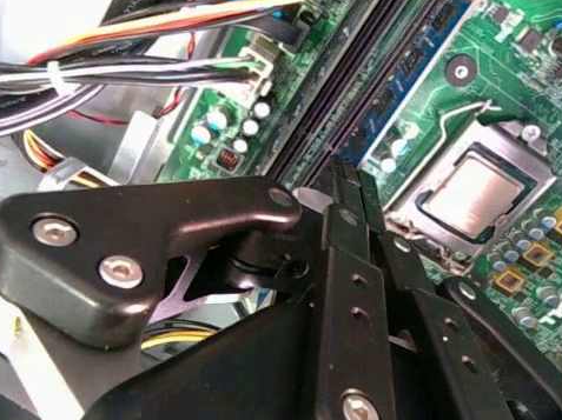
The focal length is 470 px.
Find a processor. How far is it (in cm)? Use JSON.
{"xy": [470, 193], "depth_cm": 19.7}
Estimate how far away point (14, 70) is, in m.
0.129
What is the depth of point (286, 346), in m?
0.081
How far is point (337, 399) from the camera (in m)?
0.066
